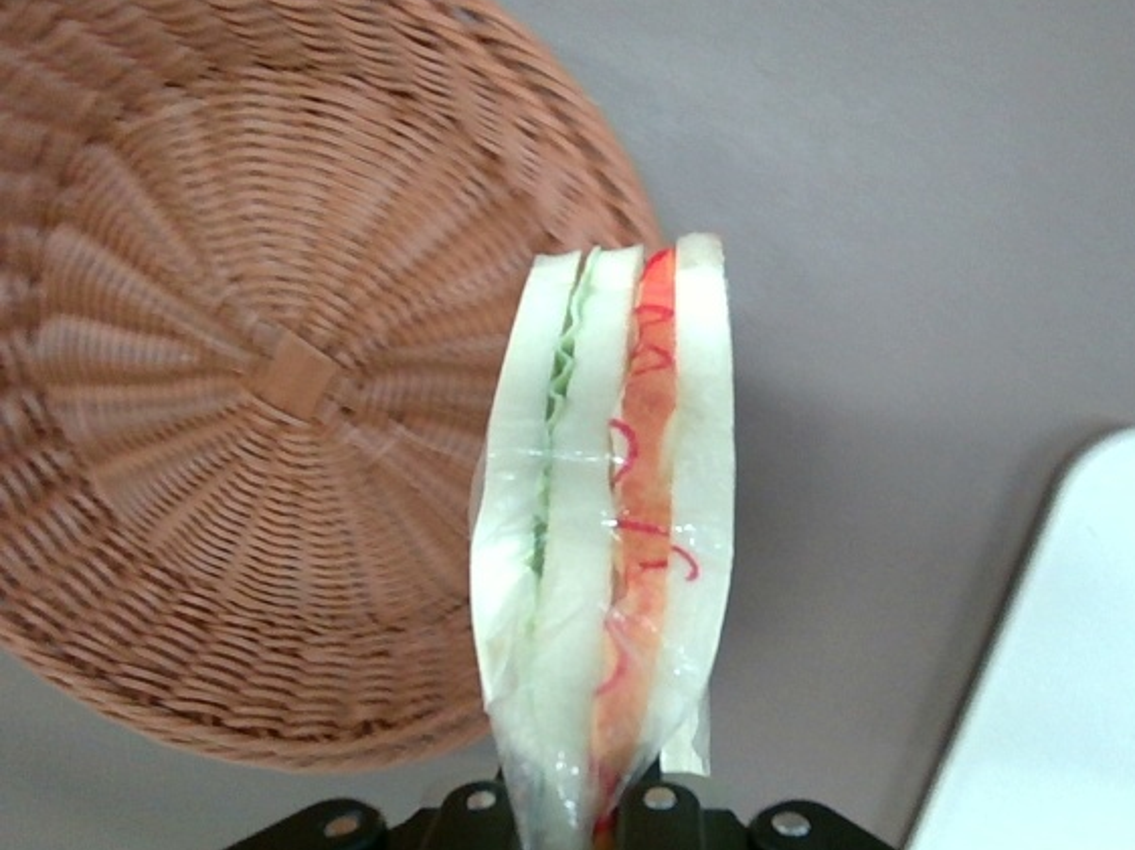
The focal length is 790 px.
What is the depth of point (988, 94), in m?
0.280
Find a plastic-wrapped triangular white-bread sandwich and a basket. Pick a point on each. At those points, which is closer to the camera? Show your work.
Plastic-wrapped triangular white-bread sandwich: at (603, 517), depth ≈ 14.4 cm
Basket: at (280, 203), depth ≈ 28.3 cm
Comparison: 14.4 < 28.3
Answer: plastic-wrapped triangular white-bread sandwich
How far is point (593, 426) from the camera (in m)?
0.153
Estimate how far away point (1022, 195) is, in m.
0.289
